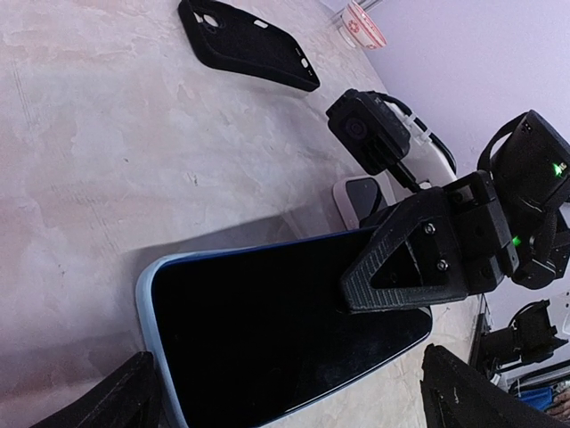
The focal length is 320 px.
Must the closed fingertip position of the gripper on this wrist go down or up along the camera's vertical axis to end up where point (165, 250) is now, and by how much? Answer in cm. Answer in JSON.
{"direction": "up", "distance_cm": 3.6}

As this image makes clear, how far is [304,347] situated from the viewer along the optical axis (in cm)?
12.4

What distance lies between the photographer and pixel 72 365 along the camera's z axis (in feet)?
0.262

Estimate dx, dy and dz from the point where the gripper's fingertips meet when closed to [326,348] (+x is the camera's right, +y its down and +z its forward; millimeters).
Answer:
(17, 8, 35)

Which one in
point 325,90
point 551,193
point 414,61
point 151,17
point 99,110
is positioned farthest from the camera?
point 414,61

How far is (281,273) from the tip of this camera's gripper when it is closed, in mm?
45

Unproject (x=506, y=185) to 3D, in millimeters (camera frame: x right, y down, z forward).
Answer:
(139, -19, 164)

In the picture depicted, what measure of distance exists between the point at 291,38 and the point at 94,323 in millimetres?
312

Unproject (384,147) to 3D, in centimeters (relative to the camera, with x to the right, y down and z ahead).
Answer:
(6.1, -4.2, 18.8)

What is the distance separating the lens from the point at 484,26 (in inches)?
20.01

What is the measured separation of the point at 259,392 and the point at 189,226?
0.078 meters

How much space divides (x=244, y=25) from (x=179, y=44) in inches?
3.55

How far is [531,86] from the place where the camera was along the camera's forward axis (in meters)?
0.478

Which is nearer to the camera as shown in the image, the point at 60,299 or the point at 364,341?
the point at 60,299

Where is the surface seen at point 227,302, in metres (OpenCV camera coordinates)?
(-0.022, 0.033, 0.115)

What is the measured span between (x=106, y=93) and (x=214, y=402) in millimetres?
144

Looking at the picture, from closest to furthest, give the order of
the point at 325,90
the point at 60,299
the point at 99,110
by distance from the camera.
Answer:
the point at 60,299, the point at 99,110, the point at 325,90

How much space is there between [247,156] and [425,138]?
11.3 centimetres

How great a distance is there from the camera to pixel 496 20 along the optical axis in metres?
0.488

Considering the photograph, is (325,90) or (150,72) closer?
(150,72)

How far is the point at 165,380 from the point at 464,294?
0.504ft

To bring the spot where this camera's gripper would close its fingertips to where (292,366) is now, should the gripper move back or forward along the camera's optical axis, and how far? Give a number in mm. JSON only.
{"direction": "forward", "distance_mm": 25}

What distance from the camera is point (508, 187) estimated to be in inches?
6.42

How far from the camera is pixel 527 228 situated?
0.168 m

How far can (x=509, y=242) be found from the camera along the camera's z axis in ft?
0.487

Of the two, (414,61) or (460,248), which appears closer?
(460,248)

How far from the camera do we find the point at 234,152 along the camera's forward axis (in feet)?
0.595
